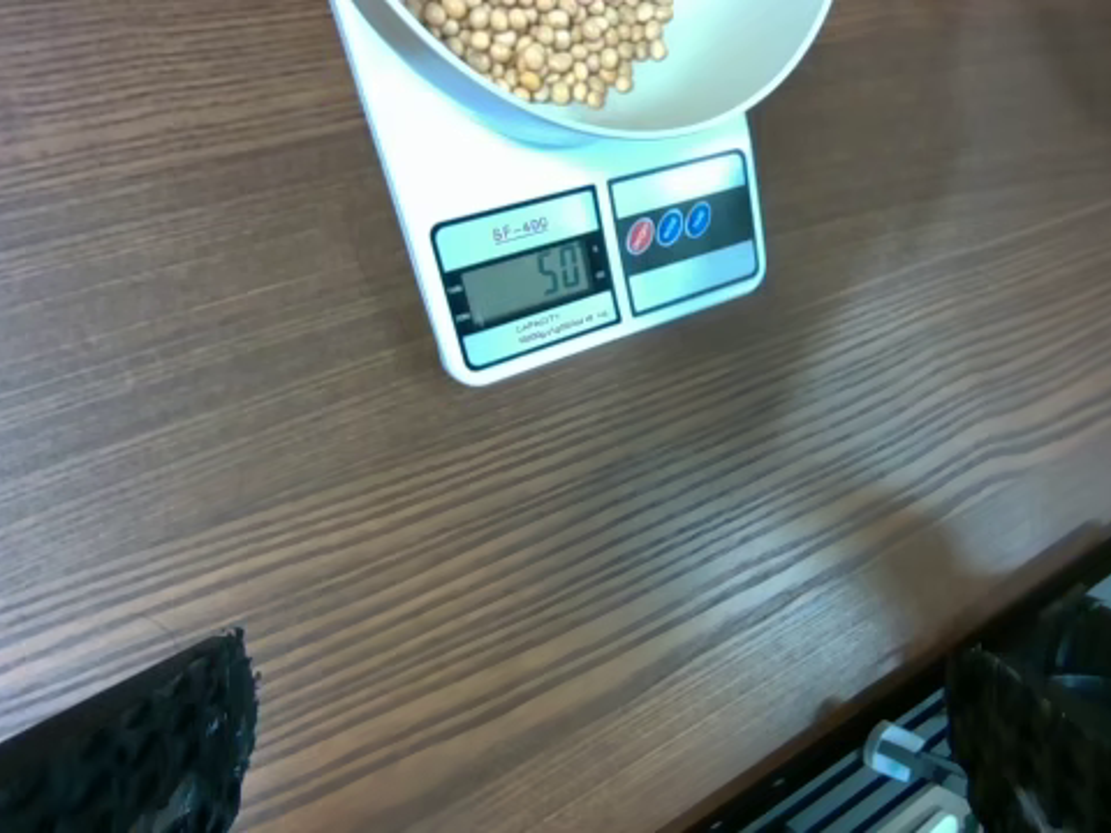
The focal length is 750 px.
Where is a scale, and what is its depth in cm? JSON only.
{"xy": [584, 241], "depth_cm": 29.1}
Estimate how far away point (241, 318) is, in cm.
25.8
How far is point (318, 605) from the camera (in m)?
0.281
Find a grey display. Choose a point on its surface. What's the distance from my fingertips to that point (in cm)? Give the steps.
Where the fingertips would meet: pixel (612, 684), depth ≈ 9.5 cm
Grey display: pixel (528, 281), depth ≈ 28.5 cm
Forward = object depth - fingertip depth = 28.5 - 9.5 = 19.0 cm
Right of the fingertips ≈ -3.3 cm
Down from the fingertips ≈ -8.6 cm
Distance = √(forward² + right² + down²) = √(19.0² + (-3.3)² + (-8.6)²) = 21.1 cm
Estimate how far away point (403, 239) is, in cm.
27.9
